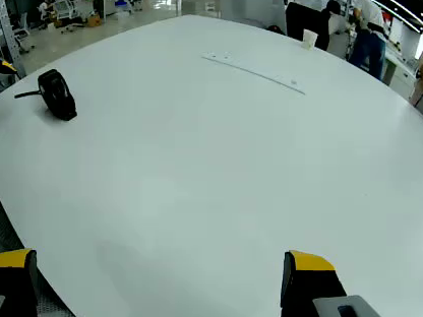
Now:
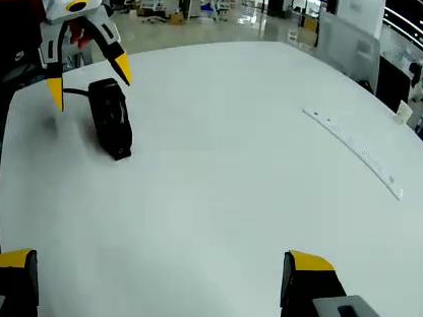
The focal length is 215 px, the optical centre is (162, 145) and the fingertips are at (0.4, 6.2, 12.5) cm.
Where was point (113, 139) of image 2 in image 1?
[62, 108]
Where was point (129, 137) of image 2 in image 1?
[73, 104]
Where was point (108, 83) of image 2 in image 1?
[50, 72]
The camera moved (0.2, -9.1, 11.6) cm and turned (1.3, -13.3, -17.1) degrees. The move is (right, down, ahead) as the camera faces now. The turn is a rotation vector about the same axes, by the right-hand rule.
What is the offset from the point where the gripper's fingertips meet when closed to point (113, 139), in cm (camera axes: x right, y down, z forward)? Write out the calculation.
Match in image 1: (62, 108)
Lens distortion: too large to triangulate
Depth: about 29.1 cm
Right of the camera = (x - centre x) * depth / focal length = (113 - 162) * 29.1 / 215 = -6.6 cm
Down from the camera = (y - centre y) * depth / focal length = (139 - 145) * 29.1 / 215 = -0.8 cm
From the fingertips = (right, down, depth) - fingertips = (-6.6, -0.8, 29.1) - (0.4, 6.2, 12.5) = (-7.0, -7.0, 16.6) cm
If I closed now, would that point be between the fingertips? no
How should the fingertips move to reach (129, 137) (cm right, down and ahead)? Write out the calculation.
Match in image 1: (73, 104)
Lens distortion: too large to triangulate
Depth: about 29.4 cm
Right of the camera = (x - centre x) * depth / focal length = (129 - 162) * 29.4 / 215 = -4.5 cm
Down from the camera = (y - centre y) * depth / focal length = (137 - 145) * 29.4 / 215 = -1.1 cm
From the fingertips = (right, down, depth) - fingertips = (-4.5, -1.1, 29.4) - (0.4, 6.2, 12.5) = (-4.9, -7.3, 16.9) cm
If I closed now, would that point be between the fingertips? no
